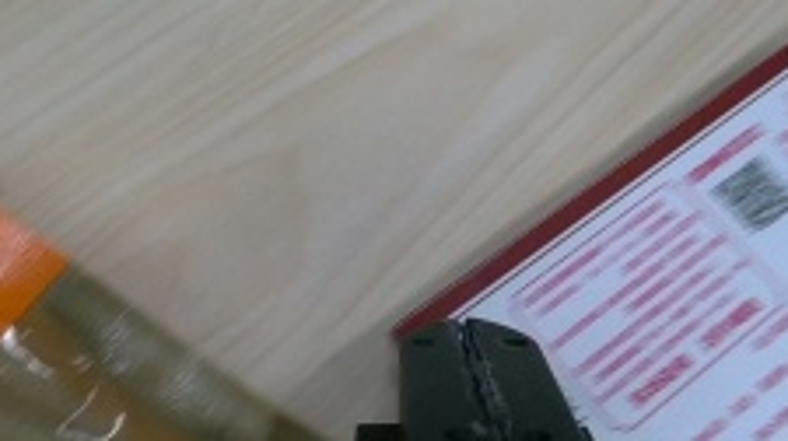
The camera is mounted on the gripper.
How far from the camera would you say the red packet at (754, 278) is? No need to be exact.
around 15 centimeters
